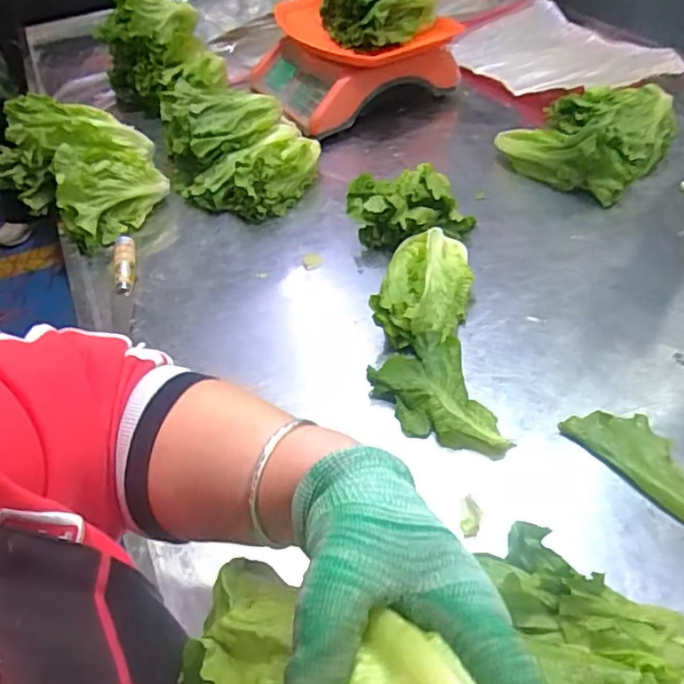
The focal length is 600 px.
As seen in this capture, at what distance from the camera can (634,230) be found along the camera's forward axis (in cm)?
77.9

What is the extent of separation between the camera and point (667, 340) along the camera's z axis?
2.102 feet

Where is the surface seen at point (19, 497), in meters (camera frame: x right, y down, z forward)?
(-0.118, 0.057, 0.220)

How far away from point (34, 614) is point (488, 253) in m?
0.668

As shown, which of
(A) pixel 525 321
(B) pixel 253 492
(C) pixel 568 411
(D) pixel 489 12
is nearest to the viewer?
(B) pixel 253 492

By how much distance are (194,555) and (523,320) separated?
1.392ft

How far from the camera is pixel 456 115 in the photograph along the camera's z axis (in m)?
1.020

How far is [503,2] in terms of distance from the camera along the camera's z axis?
1.268 m

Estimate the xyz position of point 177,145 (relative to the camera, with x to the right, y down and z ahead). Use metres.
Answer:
(-0.240, -0.286, 0.870)

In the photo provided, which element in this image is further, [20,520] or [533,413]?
[533,413]

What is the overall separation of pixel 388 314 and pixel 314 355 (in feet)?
0.356

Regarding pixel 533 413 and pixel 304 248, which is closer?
pixel 533 413

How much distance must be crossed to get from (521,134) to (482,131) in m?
0.116

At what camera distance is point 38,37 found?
4.448 feet

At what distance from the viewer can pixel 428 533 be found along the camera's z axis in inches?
8.67

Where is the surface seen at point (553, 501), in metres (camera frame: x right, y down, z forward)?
(0.188, 0.142, 0.532)

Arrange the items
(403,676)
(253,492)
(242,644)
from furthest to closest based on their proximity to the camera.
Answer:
(253,492) > (242,644) > (403,676)

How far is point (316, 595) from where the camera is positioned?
0.191 meters

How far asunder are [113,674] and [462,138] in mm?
916

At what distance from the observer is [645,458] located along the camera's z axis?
0.528m

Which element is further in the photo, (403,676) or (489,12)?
(489,12)

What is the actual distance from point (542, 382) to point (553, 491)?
120mm

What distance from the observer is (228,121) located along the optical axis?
2.811ft
